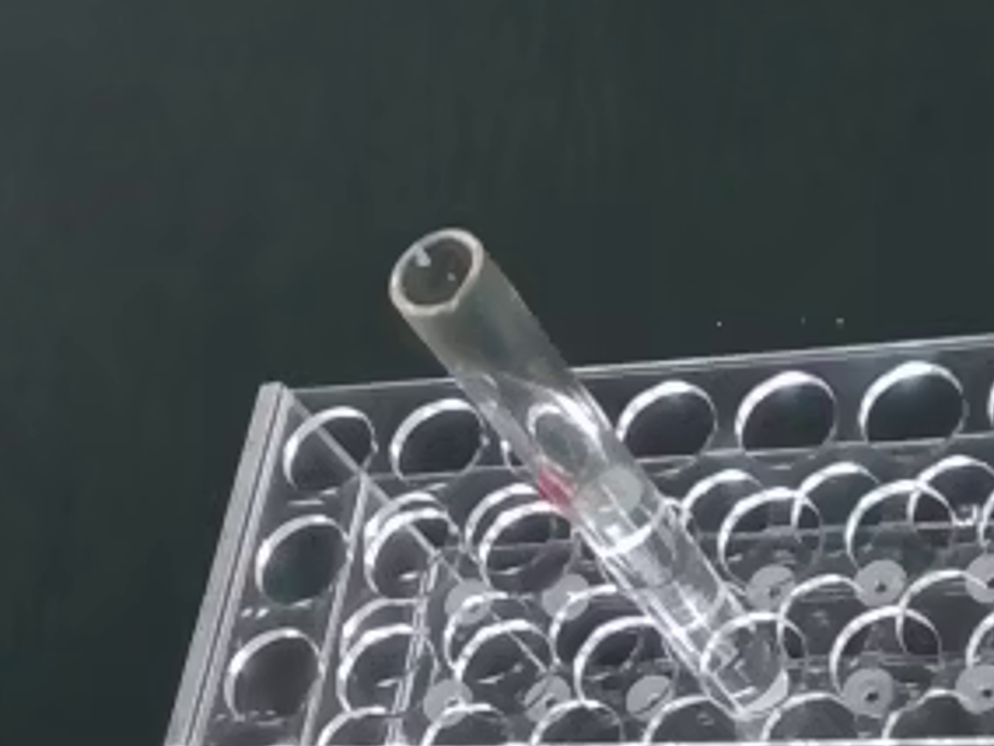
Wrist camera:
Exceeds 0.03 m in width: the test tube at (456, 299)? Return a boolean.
false
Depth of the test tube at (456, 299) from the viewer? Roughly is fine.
32 cm
